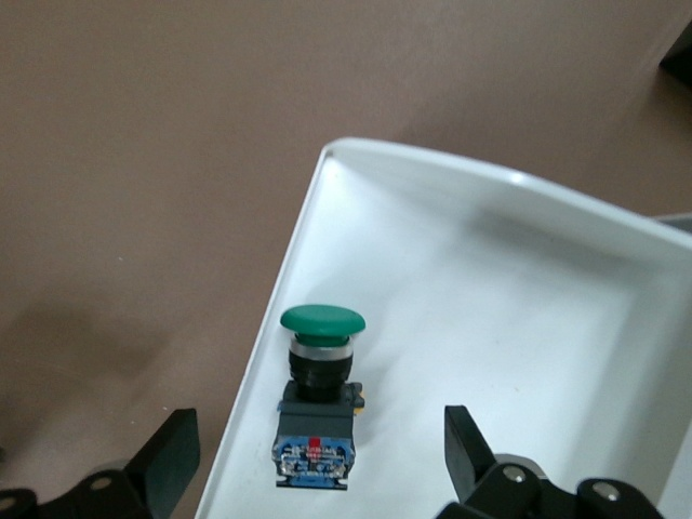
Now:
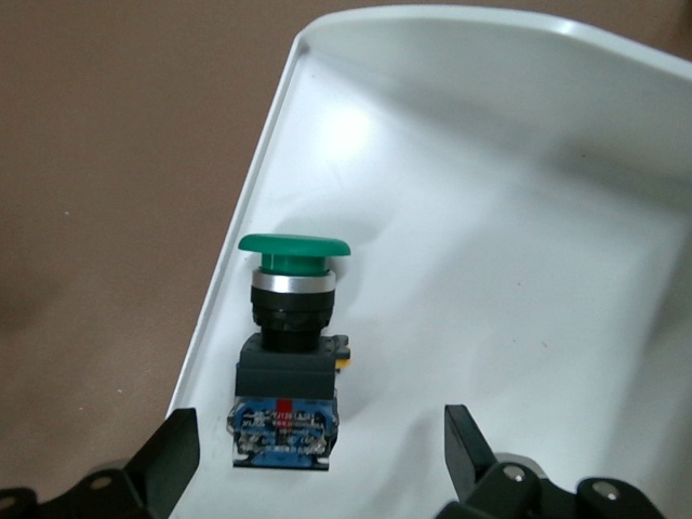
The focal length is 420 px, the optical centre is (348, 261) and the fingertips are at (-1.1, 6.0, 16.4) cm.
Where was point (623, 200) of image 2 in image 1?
[583, 274]
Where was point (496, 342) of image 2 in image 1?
[478, 387]
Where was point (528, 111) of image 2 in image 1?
[508, 210]
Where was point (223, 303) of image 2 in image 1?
[264, 355]
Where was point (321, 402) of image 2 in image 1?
[342, 439]
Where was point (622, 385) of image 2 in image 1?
[579, 420]
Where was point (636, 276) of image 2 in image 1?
[592, 333]
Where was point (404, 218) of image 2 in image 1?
[409, 290]
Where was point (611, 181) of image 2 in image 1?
[574, 259]
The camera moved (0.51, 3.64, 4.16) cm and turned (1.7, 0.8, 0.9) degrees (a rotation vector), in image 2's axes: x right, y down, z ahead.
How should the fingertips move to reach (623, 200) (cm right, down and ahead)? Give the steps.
In image 1: (583, 274)
Lens distortion: small
Without the rotation = (583, 274) rotated by (-1.7, -0.8, -0.9) degrees = (576, 283)
Disparity in y = 283 - 200 = 83 px
Pixels from centre = 283 - 261 = 22 px
Depth = (focal length × move down - pixels from centre × move ahead) / disparity = (420 × 3.64 - 22 × 4.16) / 83 = (1528.8 - 91.52) / 83 = 1437.28 / 83 = 17.3 cm
Right of the camera ≈ 11.5 cm
Down from the camera ≈ -2.5 cm
Offset = (right, down, depth) - fingertips = (11.5, -2.5, 17.3) - (-1.1, 6.0, 16.4) = (12.6, -8.5, 0.9) cm
Between the fingers? no
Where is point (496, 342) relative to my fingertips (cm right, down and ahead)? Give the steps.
In image 1: (478, 387)
Lens distortion: small
Without the rotation = (478, 387) rotated by (-1.7, -0.8, -0.9) degrees = (475, 398)
Disparity in y = 398 - 342 = 56 px
Pixels from centre = 398 - 261 = 137 px
Depth = (focal length × move down - pixels from centre × move ahead) / disparity = (420 × 3.64 - 137 × 4.16) / 56 = (1528.8 - 569.92) / 56 = 958.88 / 56 = 17.1 cm
Right of the camera = (x - centre x) × depth / focal length = (496 - 348) × 17.1 / 420 = 6.0 cm
Down from the camera = (y - centre y) × depth / focal length = (342 - 261) × 17.1 / 420 = 3.3 cm
Offset = (right, down, depth) - fingertips = (6.0, 3.3, 17.1) - (-1.1, 6.0, 16.4) = (7.1, -2.7, 0.7) cm
Between the fingers? no
